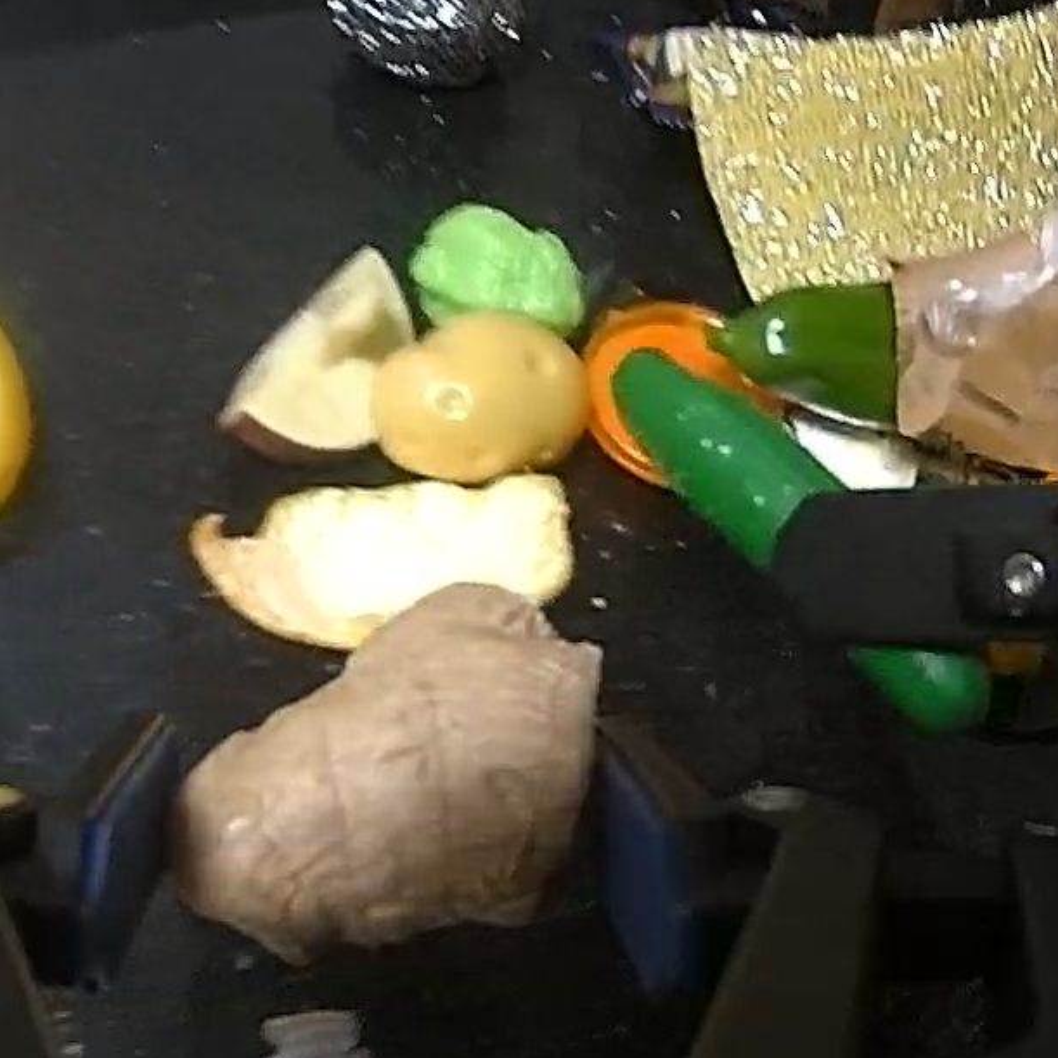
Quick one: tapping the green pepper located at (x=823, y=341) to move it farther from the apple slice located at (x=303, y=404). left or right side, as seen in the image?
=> Left
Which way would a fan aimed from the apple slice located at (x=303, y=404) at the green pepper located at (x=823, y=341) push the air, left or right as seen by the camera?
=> Right
